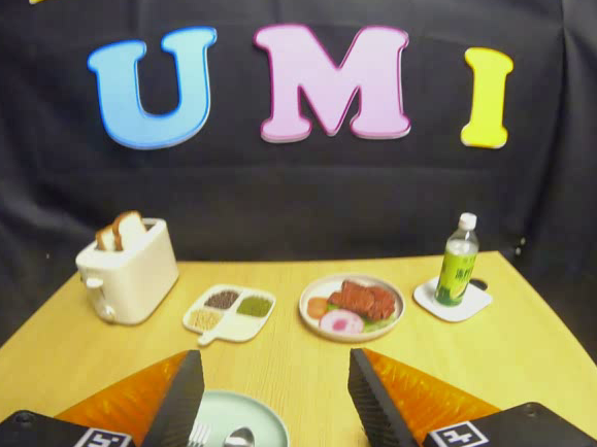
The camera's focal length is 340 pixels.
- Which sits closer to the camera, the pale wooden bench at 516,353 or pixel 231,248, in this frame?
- The pale wooden bench at 516,353
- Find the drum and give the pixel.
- Drum not found
